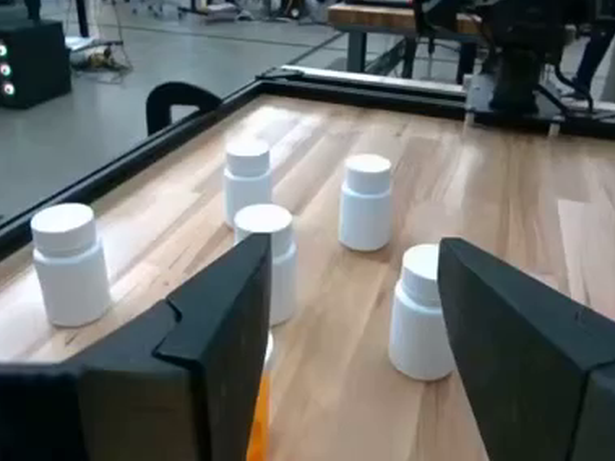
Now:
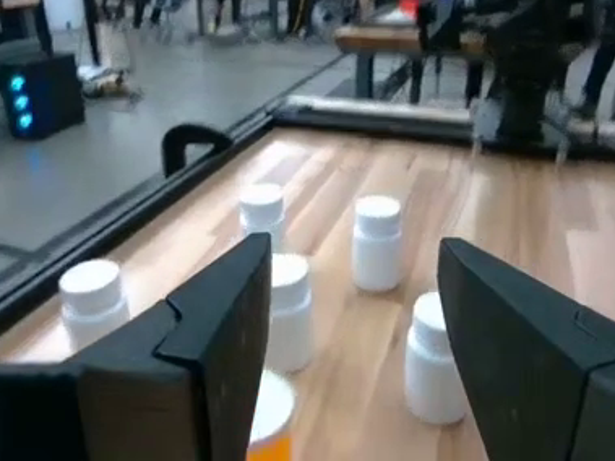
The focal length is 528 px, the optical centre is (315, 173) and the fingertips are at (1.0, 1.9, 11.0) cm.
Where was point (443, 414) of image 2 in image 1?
[427, 370]
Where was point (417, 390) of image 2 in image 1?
[402, 345]
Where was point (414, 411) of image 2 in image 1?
[397, 366]
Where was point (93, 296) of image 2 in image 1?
[65, 237]
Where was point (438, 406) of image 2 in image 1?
[423, 361]
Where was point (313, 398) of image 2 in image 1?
[294, 352]
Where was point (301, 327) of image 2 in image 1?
[284, 279]
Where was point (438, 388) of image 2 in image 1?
[423, 343]
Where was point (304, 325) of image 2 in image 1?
[287, 278]
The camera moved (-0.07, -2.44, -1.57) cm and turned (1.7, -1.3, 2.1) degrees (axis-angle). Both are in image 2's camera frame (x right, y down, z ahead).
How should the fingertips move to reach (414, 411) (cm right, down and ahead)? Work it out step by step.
Same point in image 1: (397, 366)
Lens distortion: small
Without the rotation = (397, 366) rotated by (-1.7, 1.3, -2.1) degrees = (418, 381)
Disparity in y = 381 - 411 = -30 px
Pixels from centre = 381 - 173 = 208 px
Depth = (focal length · move down - pixels from centre · move ahead) / disparity = (528 · (-2.44) - 208 · (-1.57)) / (-30) = (-1288.32 - (-326.56)) / (-30) = -961.76 / (-30) = 32.1 cm
Right of the camera ≈ 6.1 cm
Down from the camera ≈ 14.6 cm
From the fingertips = (right, down, depth) - fingertips = (6.1, 14.6, 32.1) - (1.0, 1.9, 11.0) = (5.1, 12.7, 21.1) cm
Is that point where the fingertips would close? no
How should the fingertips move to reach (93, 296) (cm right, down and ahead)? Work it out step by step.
Same point in image 1: (65, 237)
Lens distortion: small
Without the rotation = (65, 237) rotated by (-1.7, 1.3, -2.1) degrees = (81, 261)
Disparity in y = 261 - 296 = -35 px
Pixels from centre = 261 - 173 = 88 px
Depth = (focal length · move down - pixels from centre · move ahead) / disparity = (528 · (-2.44) - 88 · (-1.57)) / (-35) = (-1288.32 - (-138.16)) / (-35) = -1150.16 / (-35) = 32.9 cm
Right of the camera ≈ -14.0 cm
Down from the camera ≈ 7.7 cm
From the fingertips = (right, down, depth) - fingertips = (-14.0, 7.7, 32.9) - (1.0, 1.9, 11.0) = (-15.0, 5.8, 21.9) cm
Is that point where the fingertips would close? no
